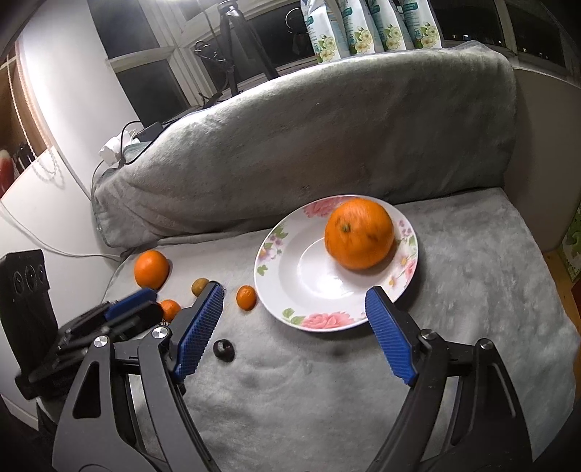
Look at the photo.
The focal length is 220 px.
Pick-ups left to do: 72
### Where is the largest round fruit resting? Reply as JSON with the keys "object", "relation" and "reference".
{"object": "large orange fruit", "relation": "on", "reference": "plate"}

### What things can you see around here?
I can see a plate, orange fruits in several sizes, some small dark round items, a tripod, white and green packages, and a grey fabric-covered seat.

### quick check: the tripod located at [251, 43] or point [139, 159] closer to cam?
tripod located at [251, 43]

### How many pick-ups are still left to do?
There are 72 pick-ups left to do.

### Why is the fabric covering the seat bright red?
It isn't red; it's grey.

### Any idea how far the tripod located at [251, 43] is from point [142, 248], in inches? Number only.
20.0

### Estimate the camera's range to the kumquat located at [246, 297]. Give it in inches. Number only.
9.8

